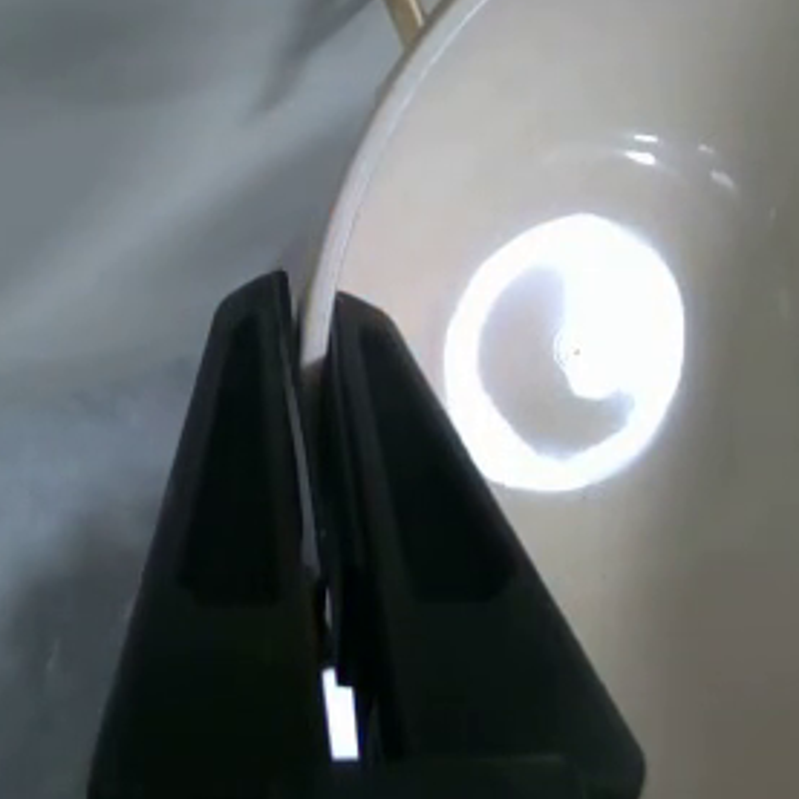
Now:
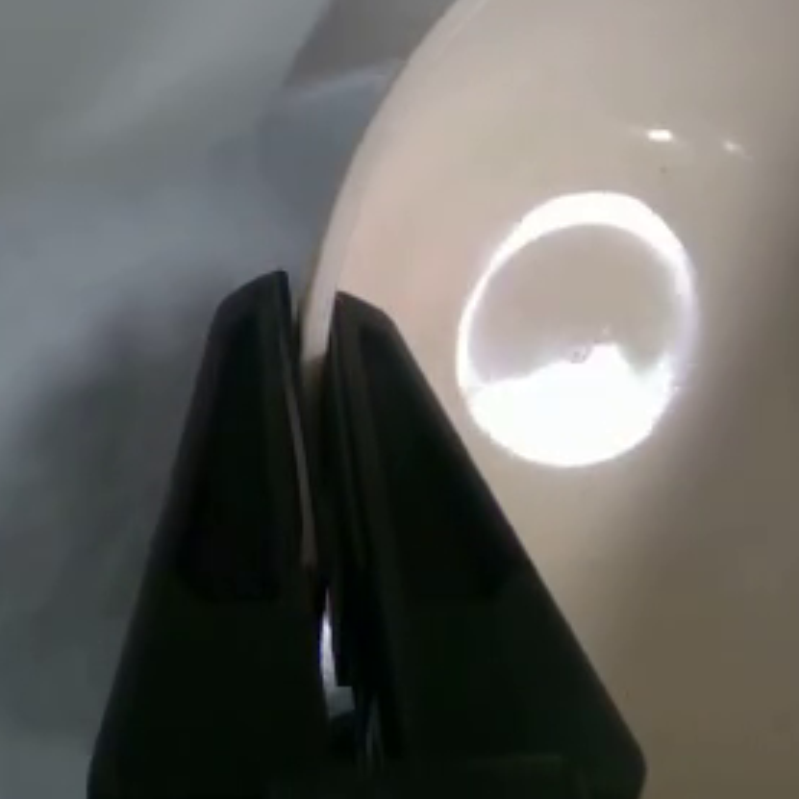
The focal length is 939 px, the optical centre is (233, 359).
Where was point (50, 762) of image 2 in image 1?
out of view
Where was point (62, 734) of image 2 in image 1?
out of view
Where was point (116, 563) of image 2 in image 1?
[86, 750]
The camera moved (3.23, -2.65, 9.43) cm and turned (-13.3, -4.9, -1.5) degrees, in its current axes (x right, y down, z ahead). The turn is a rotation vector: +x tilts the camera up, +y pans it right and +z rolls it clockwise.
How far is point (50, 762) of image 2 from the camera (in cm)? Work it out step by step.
In image 1: out of view, so can't triangulate
Estimated depth ≈ 73.2 cm
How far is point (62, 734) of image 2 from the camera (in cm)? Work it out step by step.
In image 1: out of view, so can't triangulate
Estimated depth ≈ 73.1 cm
